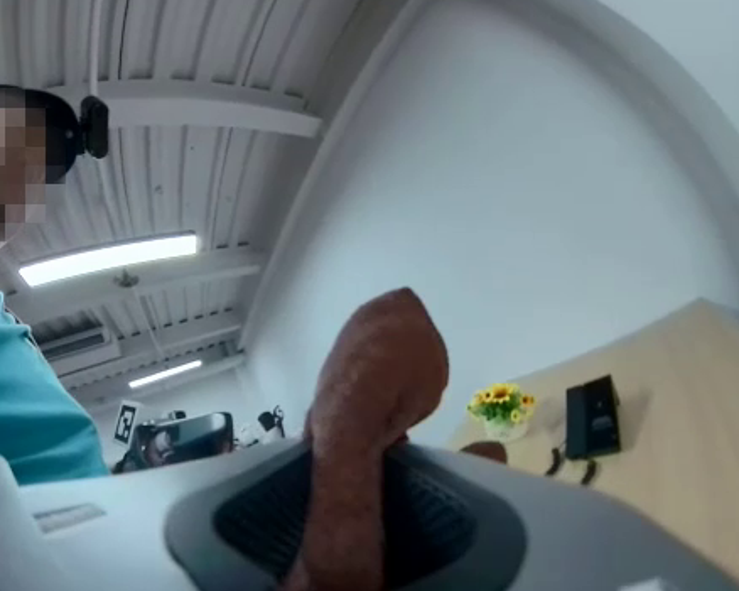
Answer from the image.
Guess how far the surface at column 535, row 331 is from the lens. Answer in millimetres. ~1006 millimetres
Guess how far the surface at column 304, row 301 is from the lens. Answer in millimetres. ~2444 millimetres
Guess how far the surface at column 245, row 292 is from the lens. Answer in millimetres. ~3553 millimetres
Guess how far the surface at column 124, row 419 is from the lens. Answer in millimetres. ~240 millimetres
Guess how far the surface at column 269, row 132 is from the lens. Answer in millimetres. ~1685 millimetres
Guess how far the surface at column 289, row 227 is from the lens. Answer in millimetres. ~2227 millimetres
